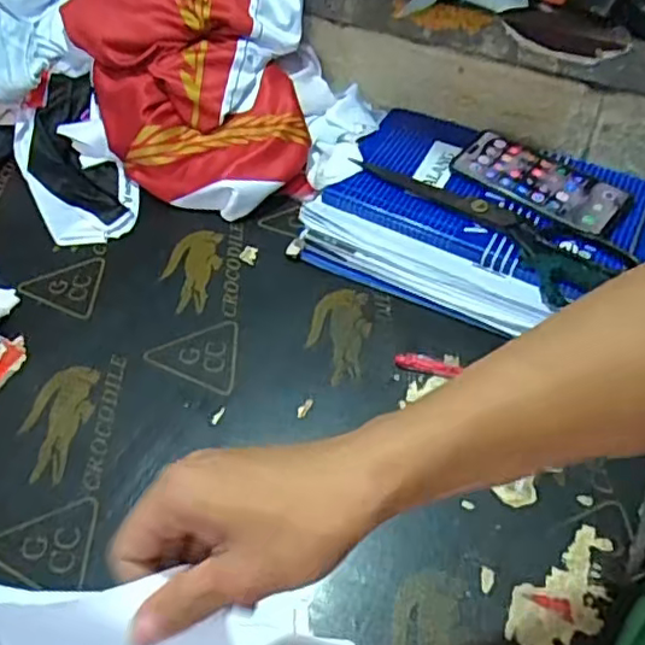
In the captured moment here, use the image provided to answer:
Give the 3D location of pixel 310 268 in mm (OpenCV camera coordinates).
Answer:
(-14, -56, 686)

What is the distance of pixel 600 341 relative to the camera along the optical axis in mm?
335

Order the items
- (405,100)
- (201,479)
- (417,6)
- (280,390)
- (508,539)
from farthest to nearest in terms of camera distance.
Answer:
(405,100)
(417,6)
(280,390)
(508,539)
(201,479)

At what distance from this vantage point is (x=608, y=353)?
0.331 metres

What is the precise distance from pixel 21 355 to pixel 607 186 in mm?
596

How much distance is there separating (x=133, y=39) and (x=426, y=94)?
0.338m

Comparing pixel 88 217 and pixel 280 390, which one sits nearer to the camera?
pixel 280 390

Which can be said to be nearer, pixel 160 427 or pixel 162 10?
pixel 160 427

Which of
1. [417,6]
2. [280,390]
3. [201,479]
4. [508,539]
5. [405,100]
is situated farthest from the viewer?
[405,100]

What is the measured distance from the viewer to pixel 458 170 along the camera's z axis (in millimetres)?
722

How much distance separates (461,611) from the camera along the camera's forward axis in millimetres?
497

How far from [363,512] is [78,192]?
0.558 metres

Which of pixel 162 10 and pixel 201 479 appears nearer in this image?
pixel 201 479

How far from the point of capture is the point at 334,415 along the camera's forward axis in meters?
0.583

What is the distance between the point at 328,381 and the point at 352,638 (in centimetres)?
19.8

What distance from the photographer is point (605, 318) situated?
0.344 metres

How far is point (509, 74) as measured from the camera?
70.0 centimetres

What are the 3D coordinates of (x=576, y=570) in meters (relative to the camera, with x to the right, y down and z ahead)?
(0.171, 0.167, 0.515)

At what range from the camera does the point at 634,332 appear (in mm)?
334

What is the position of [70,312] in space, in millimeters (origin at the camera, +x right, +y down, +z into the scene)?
(-248, -10, 646)

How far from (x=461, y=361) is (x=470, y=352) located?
14mm

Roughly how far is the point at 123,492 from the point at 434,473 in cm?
29.9

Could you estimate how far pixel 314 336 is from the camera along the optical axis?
24.75 inches
